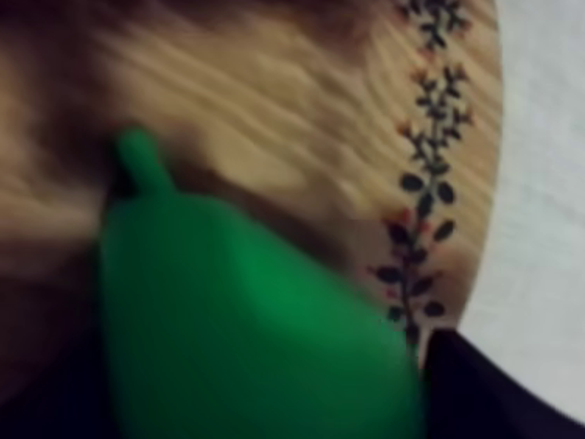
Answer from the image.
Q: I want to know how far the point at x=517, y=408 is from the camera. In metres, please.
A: ~0.087 metres
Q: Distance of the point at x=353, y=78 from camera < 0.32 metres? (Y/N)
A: Y
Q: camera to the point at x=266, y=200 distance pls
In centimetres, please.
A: ~13.8 centimetres
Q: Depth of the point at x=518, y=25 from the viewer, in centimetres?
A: ~16.5 centimetres
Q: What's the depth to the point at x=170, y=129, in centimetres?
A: ~12.6 centimetres
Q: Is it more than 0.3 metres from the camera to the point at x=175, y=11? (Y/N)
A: N
